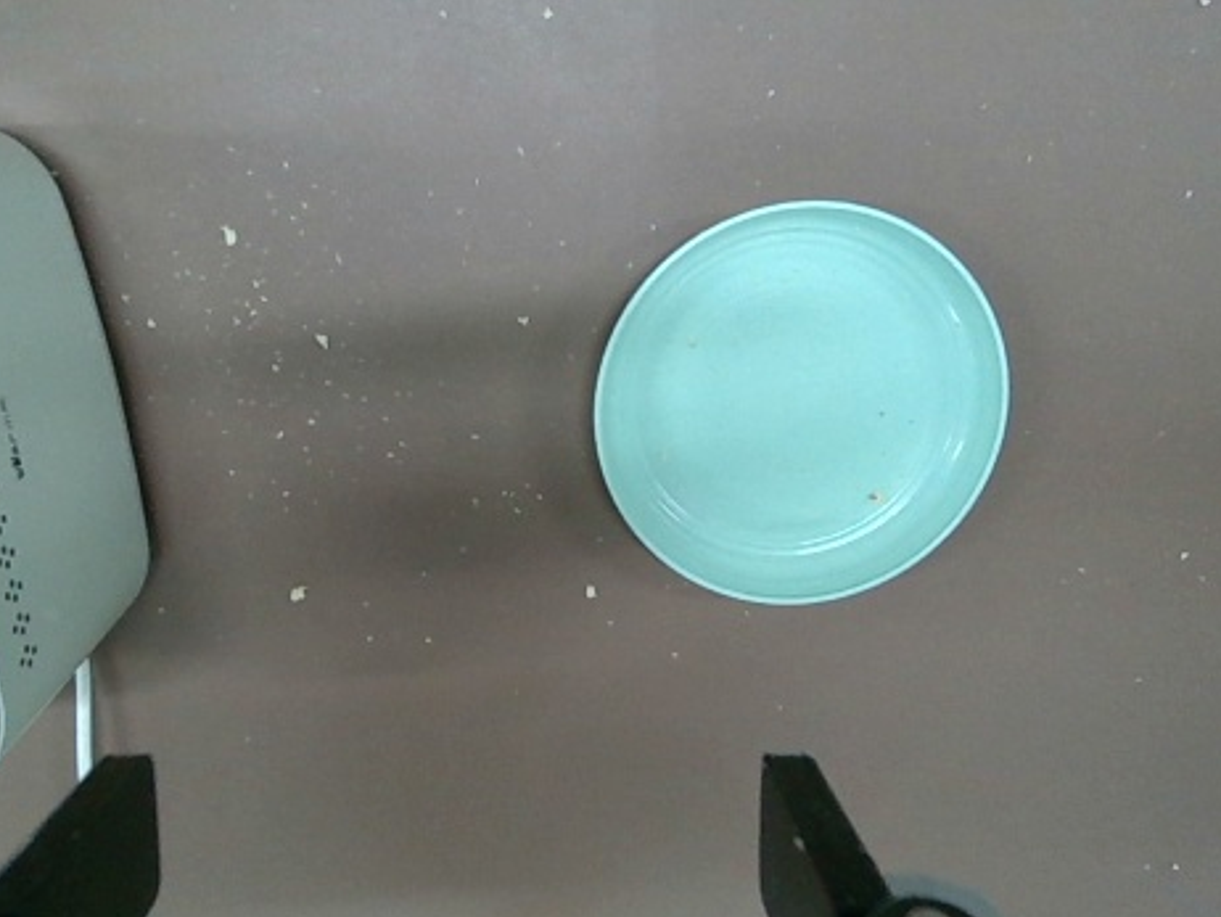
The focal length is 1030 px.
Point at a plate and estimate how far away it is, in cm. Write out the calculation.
Pixel: (802, 392)
Edge pixels: (595, 401), (1008, 401)
Size in the image = 1008 − 595 = 413 px
True size ≈ 20.0 cm
Distance from the camera = focal length × true size / size in the image = 1030 × 20.0 / 413 = 49.9 cm
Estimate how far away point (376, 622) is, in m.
0.534
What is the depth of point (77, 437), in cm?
43.6
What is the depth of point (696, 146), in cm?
48.0
